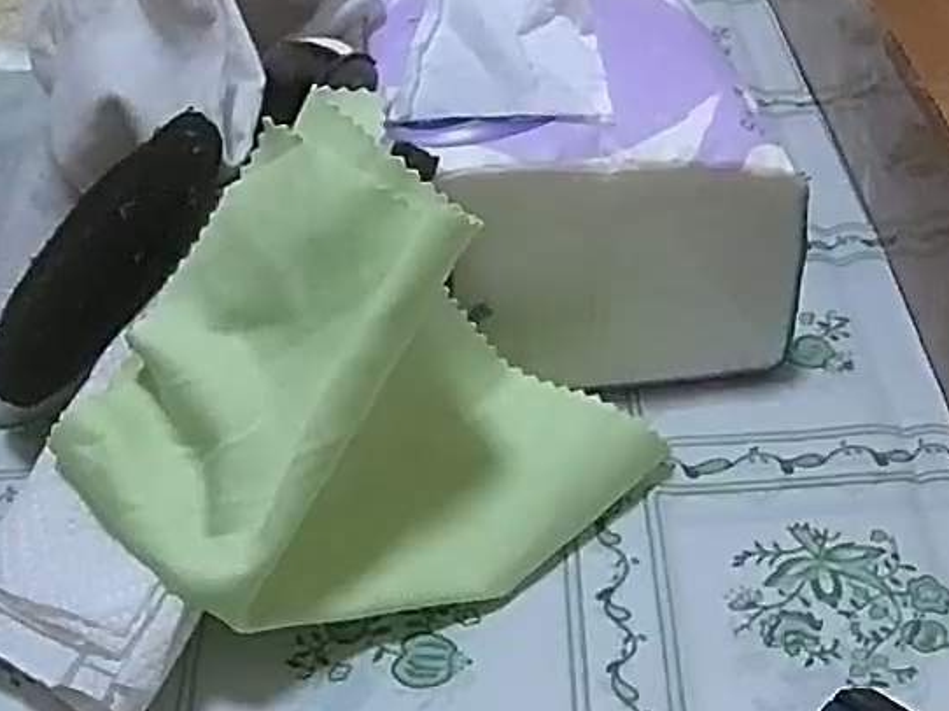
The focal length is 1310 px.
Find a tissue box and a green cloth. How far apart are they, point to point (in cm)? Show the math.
Tissue box: at (645, 244), depth: about 29.1 cm
Green cloth: at (314, 442), depth: about 25.2 cm
Gap in the image plane: about 8.4 cm
Depth gap = 29.1 - 25.2 = 3.9 cm
Distance = sqrt(gap in the image plane^2 + depth gap^2) = sqrt(8.4^2 + 3.9^2) = 9.3 cm
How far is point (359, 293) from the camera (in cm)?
25.6
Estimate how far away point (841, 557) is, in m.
0.272
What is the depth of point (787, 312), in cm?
30.4
